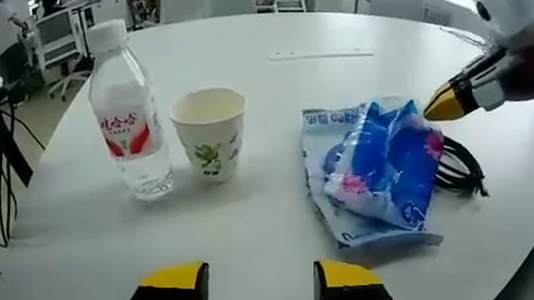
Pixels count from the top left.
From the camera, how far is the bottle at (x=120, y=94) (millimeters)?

approx. 183 millimeters

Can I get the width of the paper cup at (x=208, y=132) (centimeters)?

approx. 6.1 centimeters

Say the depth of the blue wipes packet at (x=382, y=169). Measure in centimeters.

approx. 22.8 centimeters

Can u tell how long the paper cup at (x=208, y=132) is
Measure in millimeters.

approx. 95 millimeters

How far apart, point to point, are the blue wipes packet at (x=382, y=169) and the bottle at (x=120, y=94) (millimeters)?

approx. 238 millimeters

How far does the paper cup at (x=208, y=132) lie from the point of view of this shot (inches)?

approx. 8.9 inches

